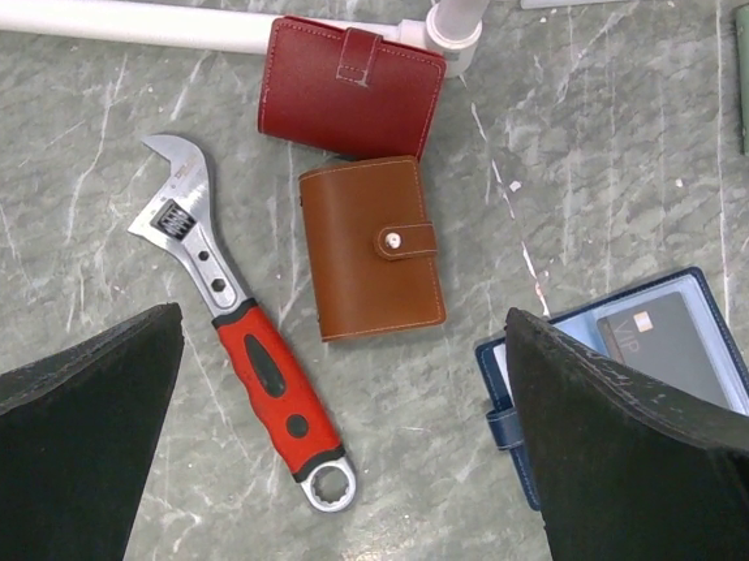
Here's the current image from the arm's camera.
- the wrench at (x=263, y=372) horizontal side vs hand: left
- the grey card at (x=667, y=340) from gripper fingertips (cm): 27.0
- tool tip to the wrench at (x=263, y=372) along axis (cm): 7.3
